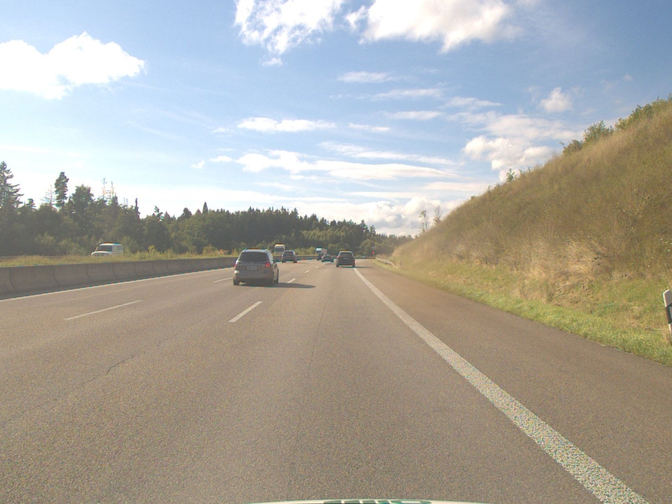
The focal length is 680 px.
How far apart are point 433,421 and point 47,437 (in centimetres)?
331

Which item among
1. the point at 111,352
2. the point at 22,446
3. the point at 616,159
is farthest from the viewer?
the point at 616,159

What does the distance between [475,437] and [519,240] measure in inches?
1042

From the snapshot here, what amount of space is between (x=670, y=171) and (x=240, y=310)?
19.2 m

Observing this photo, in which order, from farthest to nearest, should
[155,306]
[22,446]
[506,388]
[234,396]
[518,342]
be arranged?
[155,306]
[518,342]
[506,388]
[234,396]
[22,446]

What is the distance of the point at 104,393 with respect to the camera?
24.0 feet

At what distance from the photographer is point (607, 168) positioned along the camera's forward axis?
38953 mm

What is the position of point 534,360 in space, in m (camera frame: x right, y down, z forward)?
(2.83, 1.48, 9.67)

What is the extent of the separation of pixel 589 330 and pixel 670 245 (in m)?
8.07

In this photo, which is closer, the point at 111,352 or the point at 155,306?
the point at 111,352

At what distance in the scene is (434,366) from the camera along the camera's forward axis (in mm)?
9243

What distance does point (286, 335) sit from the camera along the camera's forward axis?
40.8 ft

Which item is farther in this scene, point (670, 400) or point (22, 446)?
point (670, 400)

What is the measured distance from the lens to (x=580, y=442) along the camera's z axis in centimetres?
557

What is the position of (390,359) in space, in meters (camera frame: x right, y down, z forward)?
(0.78, 1.45, 9.65)

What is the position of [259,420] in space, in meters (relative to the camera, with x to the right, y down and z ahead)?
(-0.69, 1.45, 6.14)

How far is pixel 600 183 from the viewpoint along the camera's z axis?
3398 cm

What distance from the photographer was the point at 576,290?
865 inches

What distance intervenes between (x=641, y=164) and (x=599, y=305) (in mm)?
18157

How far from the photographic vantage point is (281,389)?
24.7 feet

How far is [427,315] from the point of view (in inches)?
659

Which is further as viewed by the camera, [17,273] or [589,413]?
[17,273]

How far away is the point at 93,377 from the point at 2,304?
11671 millimetres
